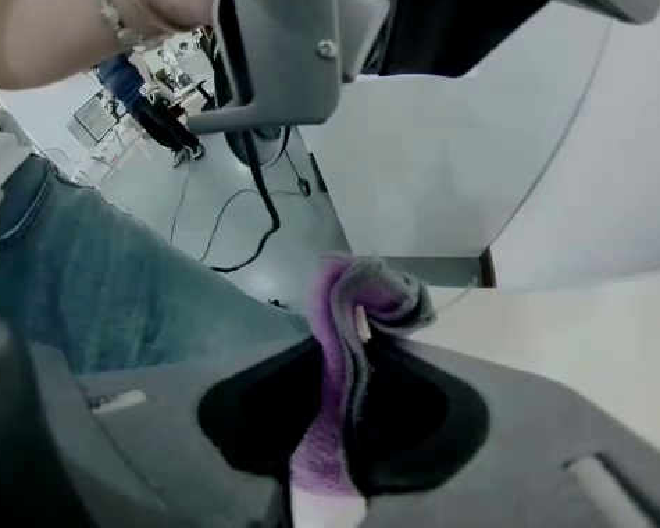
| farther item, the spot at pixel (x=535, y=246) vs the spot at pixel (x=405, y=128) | the spot at pixel (x=535, y=246) |
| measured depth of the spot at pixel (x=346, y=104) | 33.5 cm |
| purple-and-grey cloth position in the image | (x=367, y=288) |
